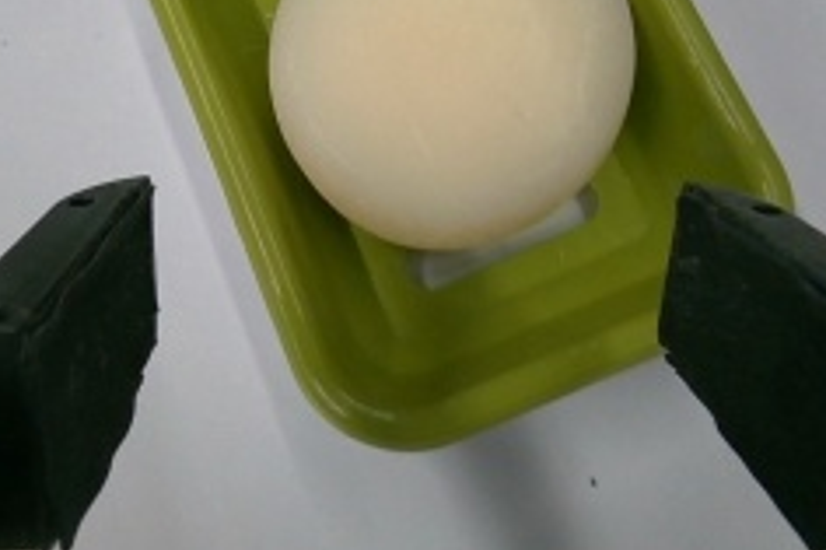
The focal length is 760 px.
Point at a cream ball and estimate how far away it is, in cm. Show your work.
Position in the image: (453, 40)
Edge pixels: (271, 64), (635, 64)
Apparent size = 635 - 271 = 364 px
Real size ~ 6.3 cm
Depth = focal length * real size / apparent size = 760 * 6.3 / 364 = 13.2 cm
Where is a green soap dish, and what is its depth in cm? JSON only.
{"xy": [421, 359], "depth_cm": 14.8}
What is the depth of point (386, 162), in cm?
12.9
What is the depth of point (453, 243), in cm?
13.2
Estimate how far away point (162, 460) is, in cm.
16.6
